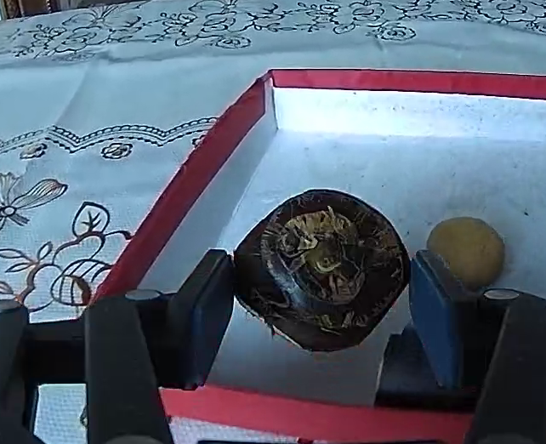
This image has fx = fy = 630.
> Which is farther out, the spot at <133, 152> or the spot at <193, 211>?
spot at <133, 152>
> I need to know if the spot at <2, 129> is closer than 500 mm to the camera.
yes
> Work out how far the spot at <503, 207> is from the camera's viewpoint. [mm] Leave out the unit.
264
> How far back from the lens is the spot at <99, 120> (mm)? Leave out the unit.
377
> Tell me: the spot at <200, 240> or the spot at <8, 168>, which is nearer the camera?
spot at <200, 240>
